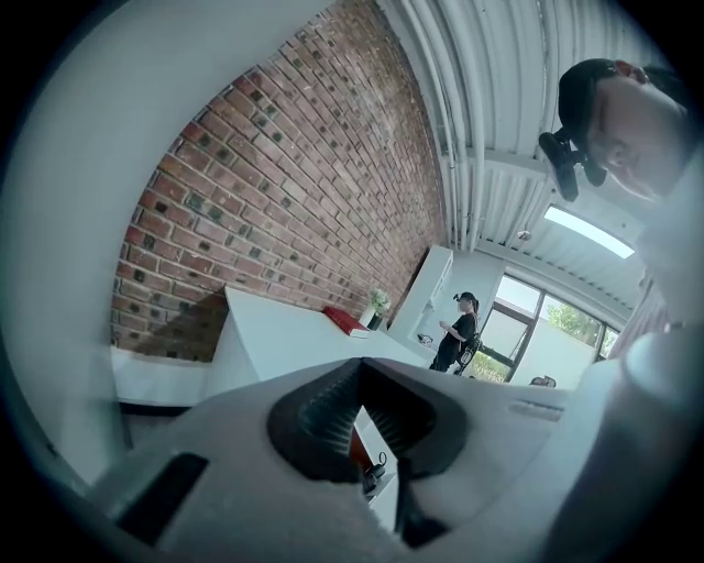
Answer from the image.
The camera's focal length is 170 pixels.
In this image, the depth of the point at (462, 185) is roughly 150 cm.
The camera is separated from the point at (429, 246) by 207 cm.
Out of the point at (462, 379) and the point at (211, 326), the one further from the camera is the point at (211, 326).
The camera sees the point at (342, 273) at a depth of 102 cm.
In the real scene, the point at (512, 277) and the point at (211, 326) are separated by 404 cm, point to point.
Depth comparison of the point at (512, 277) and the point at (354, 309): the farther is the point at (512, 277).
